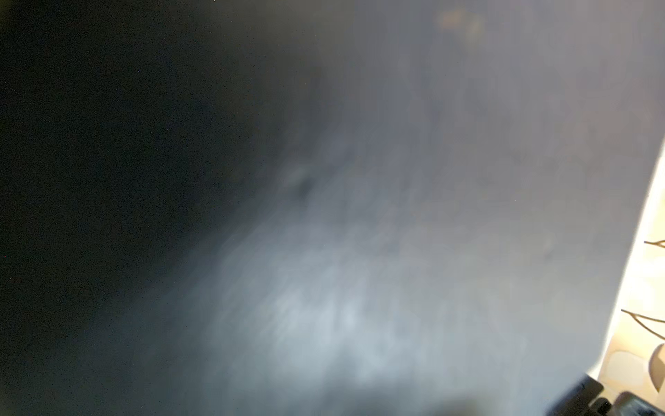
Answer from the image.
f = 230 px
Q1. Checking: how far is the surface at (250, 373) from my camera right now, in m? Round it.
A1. About 0.07 meters from the camera.

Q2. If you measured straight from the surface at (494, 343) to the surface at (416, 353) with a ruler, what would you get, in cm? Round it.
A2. It's about 9 centimeters.

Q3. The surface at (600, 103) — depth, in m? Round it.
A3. It's roughly 0.23 meters from the lens.

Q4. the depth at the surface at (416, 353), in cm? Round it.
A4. 14 centimeters from the camera.

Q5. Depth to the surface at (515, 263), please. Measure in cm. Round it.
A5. It's 19 centimeters away.

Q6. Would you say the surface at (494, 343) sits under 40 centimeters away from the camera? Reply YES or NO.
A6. YES

